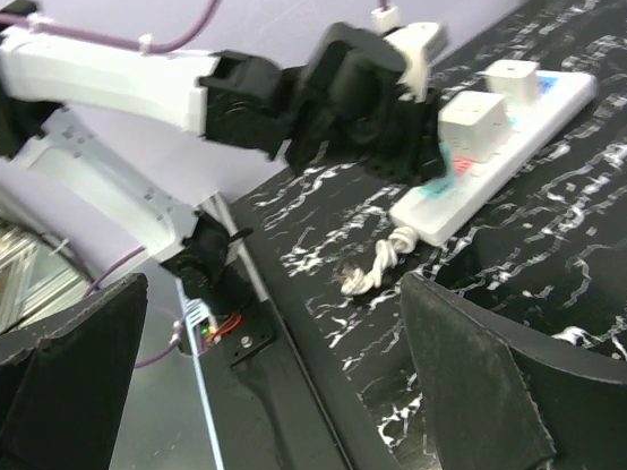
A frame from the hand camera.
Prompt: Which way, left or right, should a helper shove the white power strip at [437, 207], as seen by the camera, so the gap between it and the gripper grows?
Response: Right

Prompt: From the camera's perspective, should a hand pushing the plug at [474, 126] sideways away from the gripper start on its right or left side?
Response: Left

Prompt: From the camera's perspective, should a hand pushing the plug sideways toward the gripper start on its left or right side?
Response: Right

